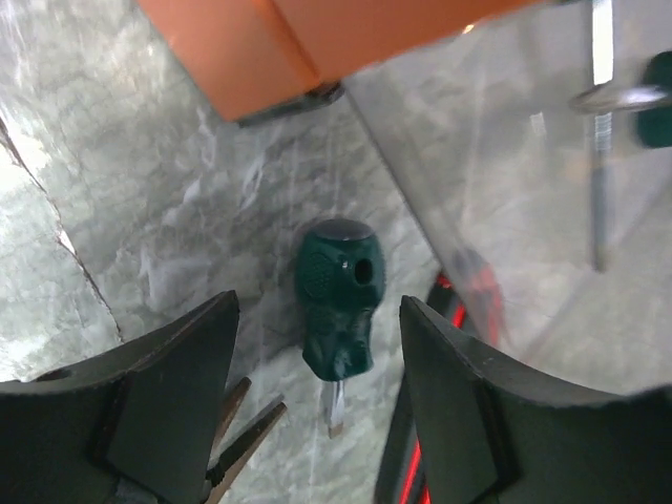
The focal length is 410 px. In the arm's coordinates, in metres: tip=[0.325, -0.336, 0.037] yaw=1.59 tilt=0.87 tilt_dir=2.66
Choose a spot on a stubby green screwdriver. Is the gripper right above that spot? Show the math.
Stubby green screwdriver: at (338, 299)
Spot straight below the gripper: (318, 303)
Offset right in the image ≈ 0.003 m
Offset up in the image ≈ 0.004 m
Image right, in the arm's axes = (cos(yaw), sin(yaw)) = (cos(1.59), sin(1.59)) = (-0.019, 1.000)
Image up, in the arm's axes = (-sin(yaw), cos(yaw)) = (-1.000, -0.019)
Move = offset right × image right + offset up × image up = 0.003 × (-0.019, 1.000) + 0.004 × (-1.000, -0.019) = (-0.004, 0.003) m
New position = tip + move = (0.325, -0.336) + (-0.004, 0.003) = (0.321, -0.333) m
Distance to move = √((-0.004)² + 0.003²) = 0.005 m
Lined up (within 0.02 m)? 0.005 < 0.02, so yes
